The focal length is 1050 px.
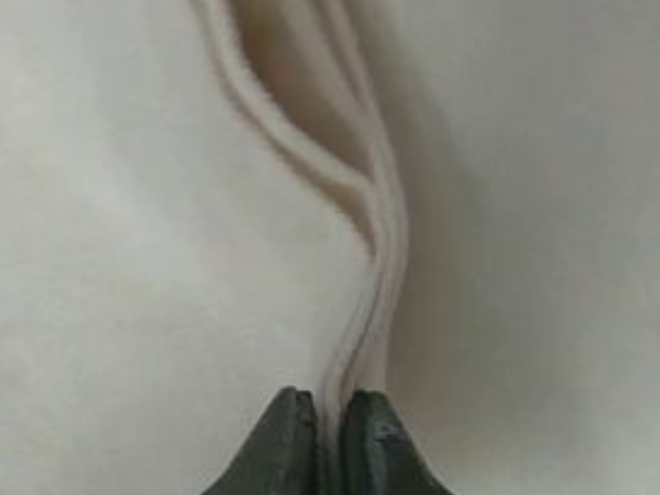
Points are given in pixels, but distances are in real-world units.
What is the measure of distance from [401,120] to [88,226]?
76 mm

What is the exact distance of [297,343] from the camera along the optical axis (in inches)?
8.18

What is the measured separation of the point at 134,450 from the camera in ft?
0.785

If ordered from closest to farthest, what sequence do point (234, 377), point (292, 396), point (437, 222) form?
point (292, 396) → point (437, 222) → point (234, 377)

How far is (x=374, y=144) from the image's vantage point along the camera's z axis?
0.602ft

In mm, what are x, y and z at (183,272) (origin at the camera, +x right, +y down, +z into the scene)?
(-30, 5, 216)

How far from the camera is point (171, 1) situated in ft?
0.628

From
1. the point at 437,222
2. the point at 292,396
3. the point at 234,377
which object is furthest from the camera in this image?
the point at 234,377

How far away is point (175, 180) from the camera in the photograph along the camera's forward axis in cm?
20.7

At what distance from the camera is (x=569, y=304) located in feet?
0.633

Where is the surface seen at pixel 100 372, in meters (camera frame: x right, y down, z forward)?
(-0.052, 0.028, 0.235)

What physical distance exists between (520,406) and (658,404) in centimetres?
2.6

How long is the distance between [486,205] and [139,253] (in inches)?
2.95

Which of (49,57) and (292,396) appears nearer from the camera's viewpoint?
(292,396)

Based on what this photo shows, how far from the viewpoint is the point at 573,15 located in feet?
0.580

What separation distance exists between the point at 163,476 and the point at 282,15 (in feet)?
0.367

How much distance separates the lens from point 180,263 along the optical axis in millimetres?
215

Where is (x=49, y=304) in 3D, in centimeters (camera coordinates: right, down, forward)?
(-6.3, 1.3, 23.4)

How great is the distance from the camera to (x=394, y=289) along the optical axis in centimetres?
19.1

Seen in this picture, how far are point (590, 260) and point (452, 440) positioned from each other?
46mm

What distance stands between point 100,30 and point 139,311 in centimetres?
6.0
